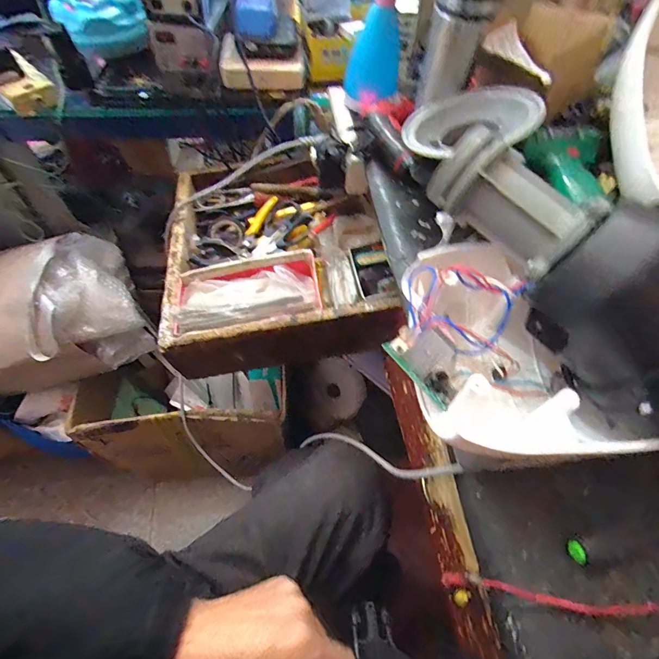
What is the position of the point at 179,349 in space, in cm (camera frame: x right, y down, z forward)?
(-20.9, 2.8, 53.8)

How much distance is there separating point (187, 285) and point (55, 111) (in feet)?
1.26

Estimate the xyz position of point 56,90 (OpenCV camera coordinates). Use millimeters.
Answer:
(-468, -410, 659)

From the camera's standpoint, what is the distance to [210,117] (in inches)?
28.97

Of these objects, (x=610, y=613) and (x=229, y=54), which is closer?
(x=610, y=613)

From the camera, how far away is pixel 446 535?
42.1 cm

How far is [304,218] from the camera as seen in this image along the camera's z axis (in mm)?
652

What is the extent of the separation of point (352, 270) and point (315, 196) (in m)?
0.21

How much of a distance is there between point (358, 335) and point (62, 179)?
70.9 cm

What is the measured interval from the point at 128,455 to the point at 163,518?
358 mm

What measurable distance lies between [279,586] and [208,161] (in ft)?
2.83

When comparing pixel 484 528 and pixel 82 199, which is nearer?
pixel 484 528

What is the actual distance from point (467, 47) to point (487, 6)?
0.135ft

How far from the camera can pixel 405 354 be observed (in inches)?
12.65

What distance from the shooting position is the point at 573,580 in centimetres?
29.0

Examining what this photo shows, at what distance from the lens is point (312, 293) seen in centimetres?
56.5

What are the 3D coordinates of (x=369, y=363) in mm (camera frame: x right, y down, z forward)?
(92, 78, 882)

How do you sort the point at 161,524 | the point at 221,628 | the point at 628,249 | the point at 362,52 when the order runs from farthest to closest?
the point at 161,524, the point at 362,52, the point at 221,628, the point at 628,249

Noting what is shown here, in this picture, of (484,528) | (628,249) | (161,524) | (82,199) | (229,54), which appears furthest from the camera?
(161,524)

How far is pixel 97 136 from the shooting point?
74.4 centimetres

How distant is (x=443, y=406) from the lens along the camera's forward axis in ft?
0.99

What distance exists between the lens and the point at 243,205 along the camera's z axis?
727 millimetres

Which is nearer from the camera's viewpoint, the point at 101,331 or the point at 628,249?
the point at 628,249
